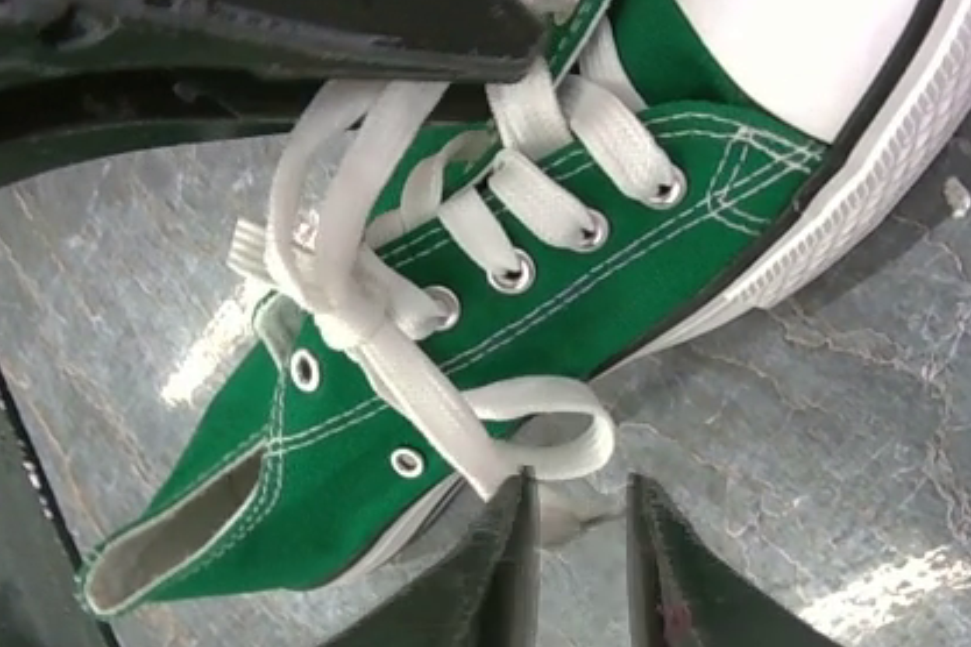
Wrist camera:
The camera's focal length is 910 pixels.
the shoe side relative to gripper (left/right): Right.
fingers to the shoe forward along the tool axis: 0.068 metres.
